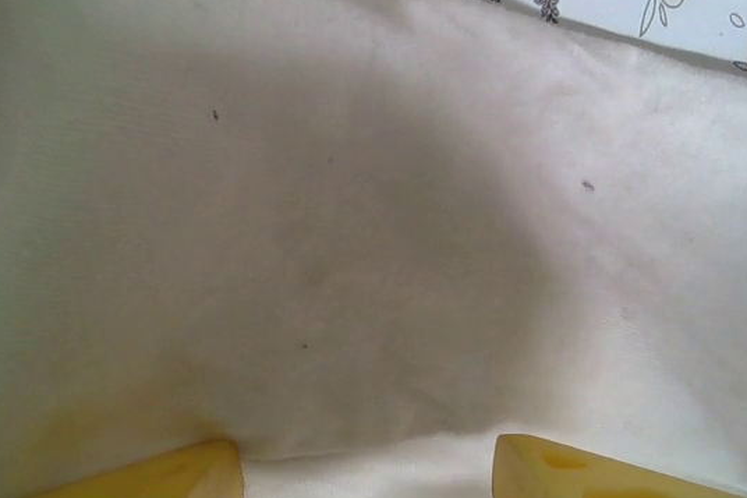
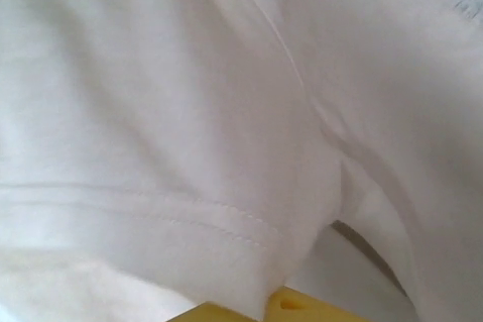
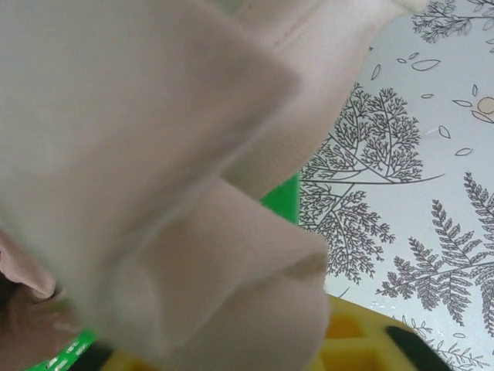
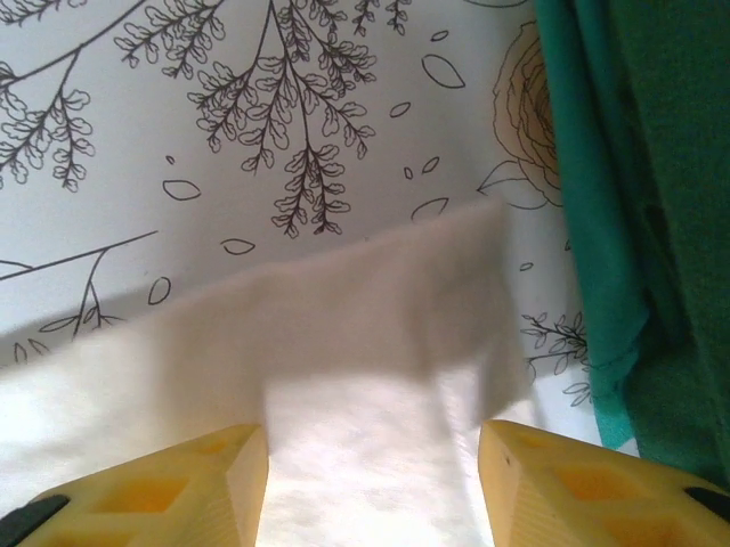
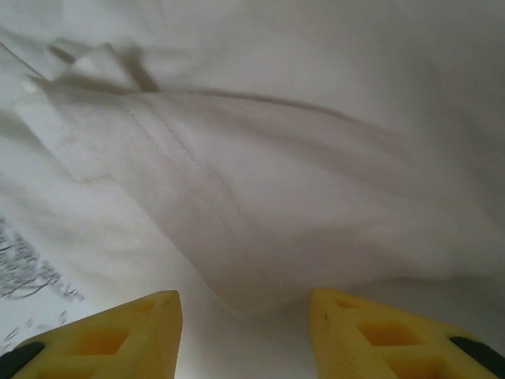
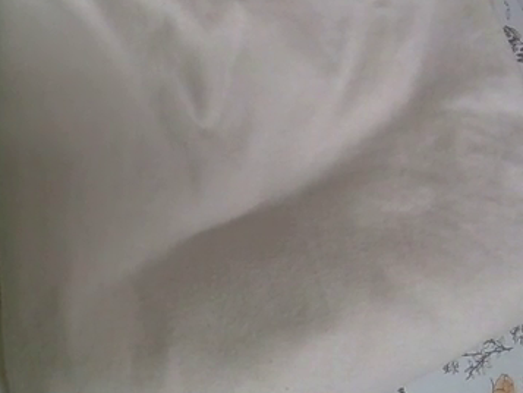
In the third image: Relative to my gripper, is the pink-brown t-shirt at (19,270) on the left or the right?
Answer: left
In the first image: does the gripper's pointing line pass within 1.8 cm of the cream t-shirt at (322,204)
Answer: nope
